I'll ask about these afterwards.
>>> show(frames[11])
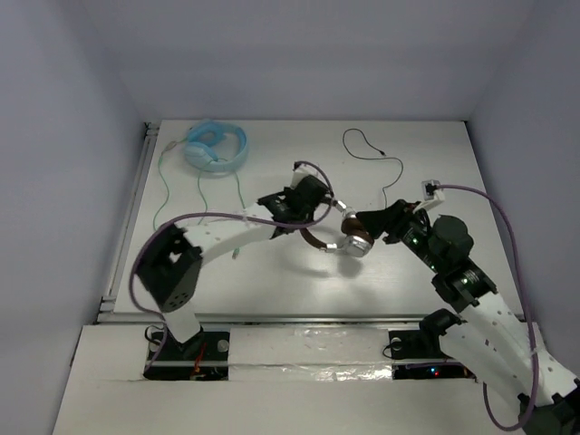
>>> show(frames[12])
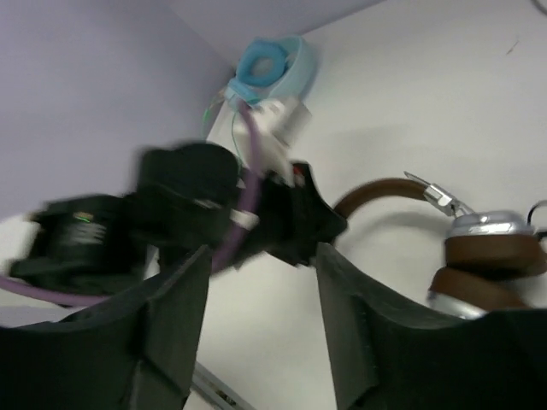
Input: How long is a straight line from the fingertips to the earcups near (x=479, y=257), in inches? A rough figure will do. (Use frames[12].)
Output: 8 inches
